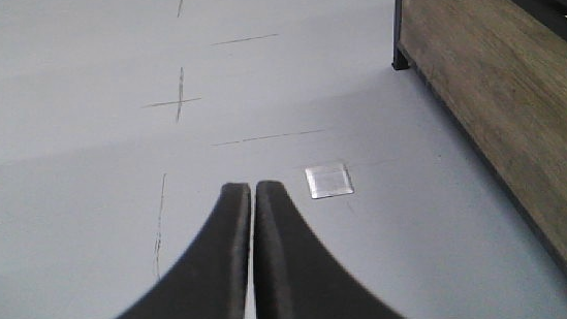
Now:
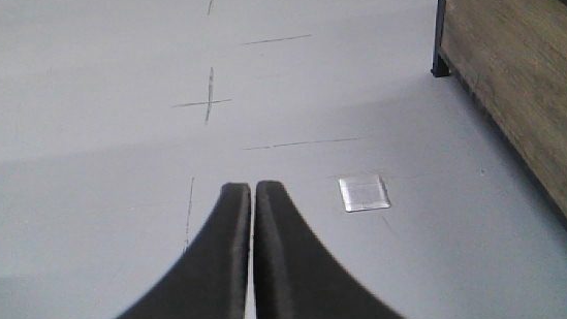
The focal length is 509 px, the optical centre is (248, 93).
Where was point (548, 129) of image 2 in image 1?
[494, 111]
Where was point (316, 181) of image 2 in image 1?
[284, 171]
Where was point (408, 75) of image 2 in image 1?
[370, 69]
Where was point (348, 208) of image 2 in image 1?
[314, 195]
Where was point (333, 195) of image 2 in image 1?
[299, 184]
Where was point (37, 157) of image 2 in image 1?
[10, 160]
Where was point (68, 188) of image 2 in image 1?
[42, 189]
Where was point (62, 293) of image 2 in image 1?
[38, 289]
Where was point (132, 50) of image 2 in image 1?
[103, 53]
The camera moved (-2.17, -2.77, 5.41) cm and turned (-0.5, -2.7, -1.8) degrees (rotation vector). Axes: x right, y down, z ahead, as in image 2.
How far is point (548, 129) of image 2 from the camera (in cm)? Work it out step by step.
Same point in image 1: (494, 111)
Lens distortion: small
Without the rotation = (494, 111) rotated by (0.5, 2.7, 1.8) degrees = (524, 115)
Parallax in x = 524 - 548 = -24 px
Pixels from centre = 524 - 248 = 276 px
Depth = (focal length * move right - pixels from centre * move ahead) / parallax = (509 * (-2.17) - 276 * 5.41) / (-24) = (-1104.53 - 1493.16) / (-24) = -2597.69 / (-24) = 108.2 cm
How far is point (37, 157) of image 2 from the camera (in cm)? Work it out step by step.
Same point in image 1: (10, 160)
Lens distortion: small
Without the rotation = (10, 160) rotated by (0.5, 2.7, 1.8) degrees = (37, 147)
Parallax in y = 147 - 157 = -10 px
Pixels from centre = 147 - 93 = 54 px
Depth = (focal length * move down - pixels from centre * move ahead) / parallax = (509 * (-2.77) - 54 * 5.41) / (-10) = (-1409.93 - 292.14) / (-10) = -1702.07 / (-10) = 170.2 cm
